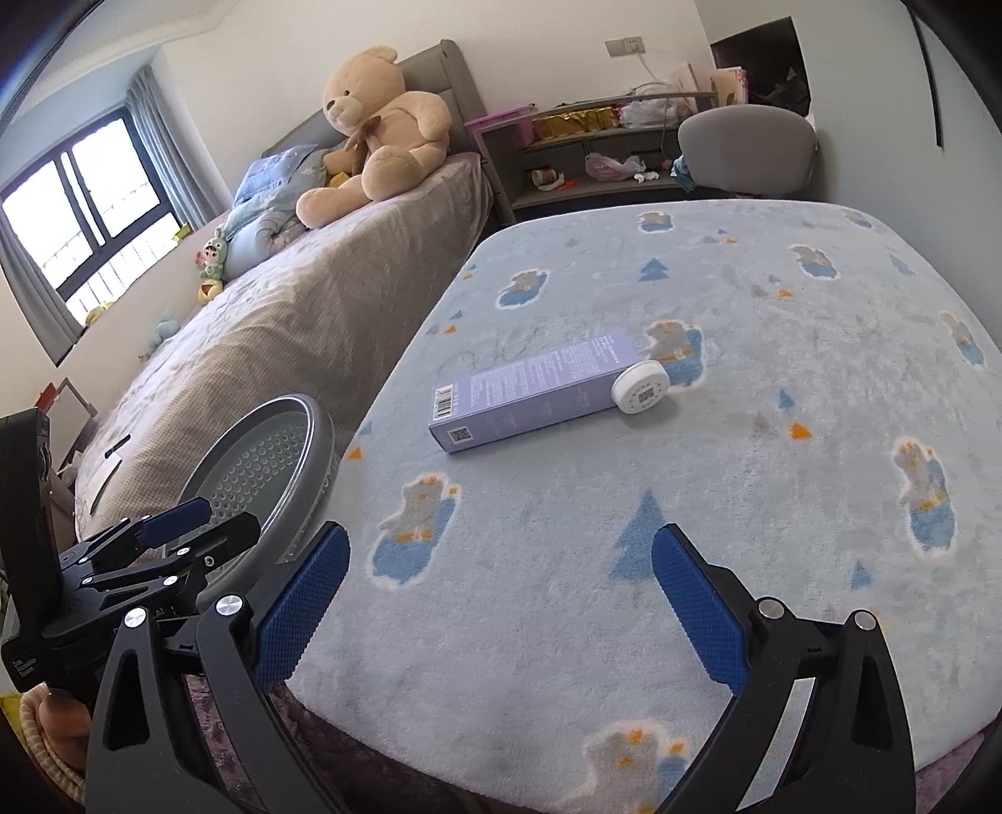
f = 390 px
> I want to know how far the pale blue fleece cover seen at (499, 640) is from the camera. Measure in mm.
178 mm
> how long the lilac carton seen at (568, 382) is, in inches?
5.7 in
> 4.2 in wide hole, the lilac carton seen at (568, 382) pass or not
yes
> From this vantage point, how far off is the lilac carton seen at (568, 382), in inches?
9.6 in
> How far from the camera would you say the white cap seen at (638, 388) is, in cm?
22.7 cm
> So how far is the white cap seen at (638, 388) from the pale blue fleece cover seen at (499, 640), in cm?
16.7 cm
